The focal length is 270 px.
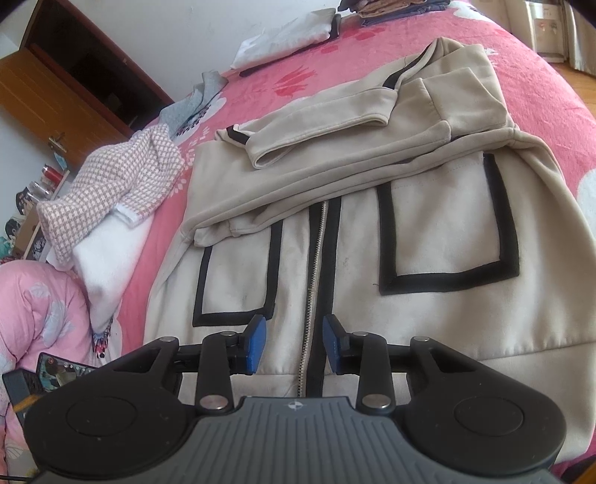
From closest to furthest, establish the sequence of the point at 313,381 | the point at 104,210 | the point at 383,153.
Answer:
the point at 313,381 → the point at 383,153 → the point at 104,210

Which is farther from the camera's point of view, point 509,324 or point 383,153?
point 383,153

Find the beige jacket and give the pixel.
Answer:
(373, 238)

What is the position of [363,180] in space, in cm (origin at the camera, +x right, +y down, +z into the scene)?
(6.5, -7.2, 25.5)

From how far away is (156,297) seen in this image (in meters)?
0.34

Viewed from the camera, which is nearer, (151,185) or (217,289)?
(217,289)

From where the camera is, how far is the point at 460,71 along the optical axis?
225 millimetres

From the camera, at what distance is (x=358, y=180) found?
25.6 centimetres

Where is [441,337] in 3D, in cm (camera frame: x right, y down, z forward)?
(10.0, 5.5, 16.6)

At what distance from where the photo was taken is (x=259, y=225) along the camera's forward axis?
0.31 meters

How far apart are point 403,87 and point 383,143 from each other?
0.09m

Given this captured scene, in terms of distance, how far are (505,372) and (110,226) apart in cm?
57.2

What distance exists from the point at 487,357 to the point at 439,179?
155 mm

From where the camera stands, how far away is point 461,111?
209mm

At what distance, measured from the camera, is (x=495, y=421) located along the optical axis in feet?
0.14

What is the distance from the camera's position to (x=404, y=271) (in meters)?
0.20

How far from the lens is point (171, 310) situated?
32.2 cm

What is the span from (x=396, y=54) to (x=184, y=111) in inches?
22.65
